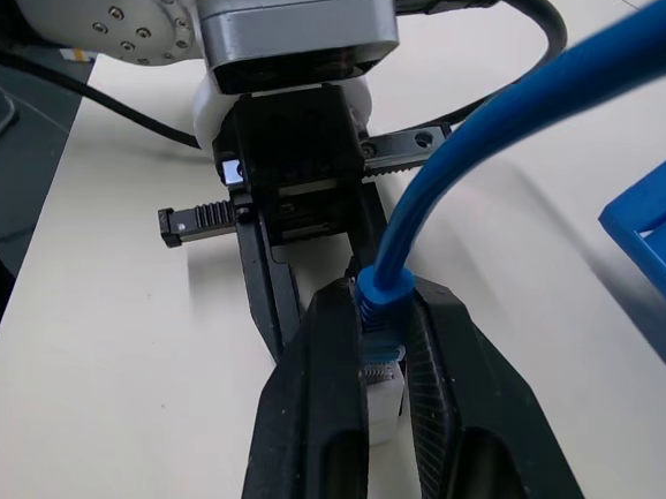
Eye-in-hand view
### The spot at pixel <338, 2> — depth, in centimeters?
8.9

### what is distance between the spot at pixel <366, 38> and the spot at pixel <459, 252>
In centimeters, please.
11.3

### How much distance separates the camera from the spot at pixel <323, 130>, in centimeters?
13.6

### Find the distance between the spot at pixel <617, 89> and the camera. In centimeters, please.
4.2

